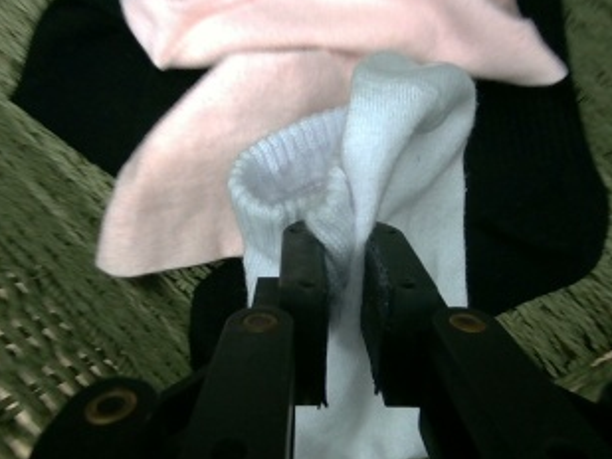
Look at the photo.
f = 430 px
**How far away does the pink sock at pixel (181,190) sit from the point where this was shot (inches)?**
Roughly 6.1 inches.

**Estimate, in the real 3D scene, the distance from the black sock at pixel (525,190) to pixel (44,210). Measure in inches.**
Roughly 8.1 inches.

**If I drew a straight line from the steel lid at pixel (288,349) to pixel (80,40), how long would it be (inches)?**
I can't tell, because I don't see any steel lid.

